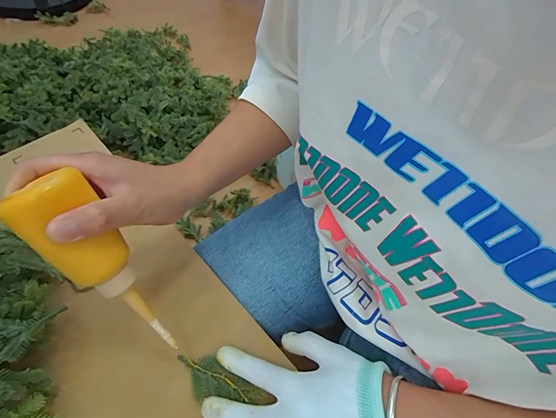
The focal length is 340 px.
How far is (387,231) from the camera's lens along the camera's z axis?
0.263m

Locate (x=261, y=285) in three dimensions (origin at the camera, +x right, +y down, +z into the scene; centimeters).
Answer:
(-1.8, 8.6, 38.0)

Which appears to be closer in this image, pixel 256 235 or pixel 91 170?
pixel 91 170

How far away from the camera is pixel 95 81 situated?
0.912 m

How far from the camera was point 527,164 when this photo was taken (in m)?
0.176

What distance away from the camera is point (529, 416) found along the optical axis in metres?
0.237

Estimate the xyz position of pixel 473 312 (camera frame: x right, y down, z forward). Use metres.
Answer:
(0.128, 0.068, 0.219)

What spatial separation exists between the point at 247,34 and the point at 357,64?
151.8cm

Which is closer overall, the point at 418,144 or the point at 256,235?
the point at 418,144

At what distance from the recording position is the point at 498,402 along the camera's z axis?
0.253 meters

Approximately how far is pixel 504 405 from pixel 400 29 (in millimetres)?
278

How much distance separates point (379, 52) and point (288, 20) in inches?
5.22

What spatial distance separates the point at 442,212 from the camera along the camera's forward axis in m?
0.220

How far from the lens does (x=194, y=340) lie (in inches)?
13.56

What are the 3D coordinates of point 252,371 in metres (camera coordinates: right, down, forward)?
(-0.024, 0.150, 0.314)

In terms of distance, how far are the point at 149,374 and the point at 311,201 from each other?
0.774ft

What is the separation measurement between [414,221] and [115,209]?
0.704 feet

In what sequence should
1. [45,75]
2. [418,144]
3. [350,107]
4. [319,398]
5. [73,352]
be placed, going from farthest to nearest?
[45,75], [73,352], [319,398], [350,107], [418,144]

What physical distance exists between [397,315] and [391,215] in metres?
0.093

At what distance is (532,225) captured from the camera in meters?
0.175

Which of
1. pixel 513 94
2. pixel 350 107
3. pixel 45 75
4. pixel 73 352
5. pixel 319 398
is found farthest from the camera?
pixel 45 75

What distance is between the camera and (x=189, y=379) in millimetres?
327

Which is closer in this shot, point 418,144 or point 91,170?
point 418,144
